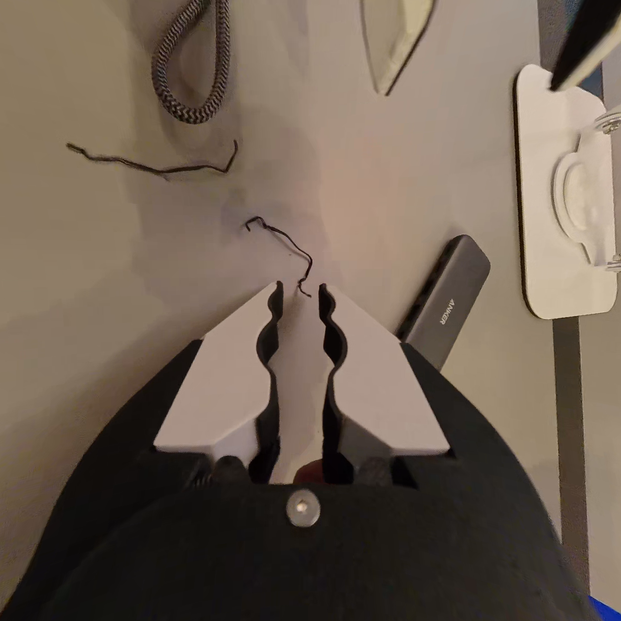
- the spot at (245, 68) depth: 15.2 centimetres
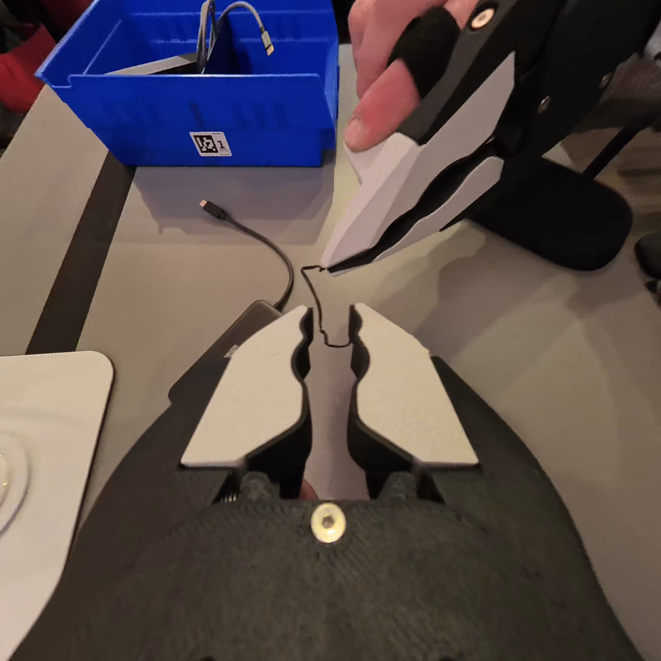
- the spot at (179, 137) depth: 32.7 centimetres
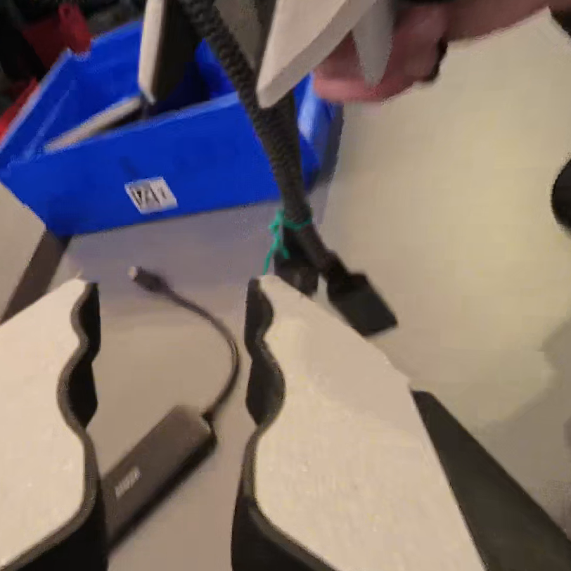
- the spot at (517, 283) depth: 36.3 centimetres
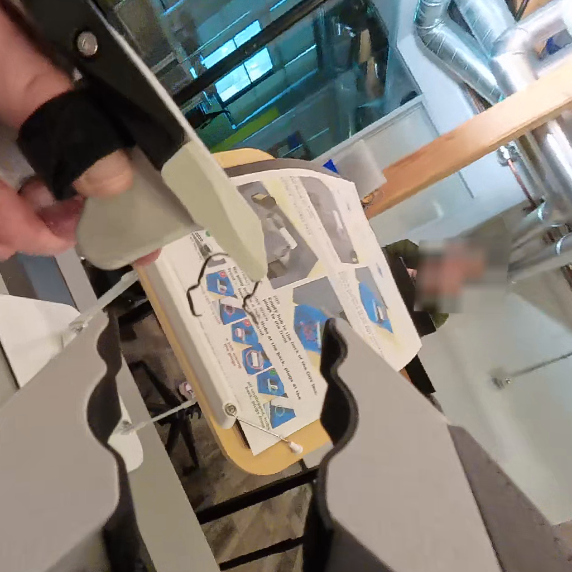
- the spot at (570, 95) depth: 270.8 centimetres
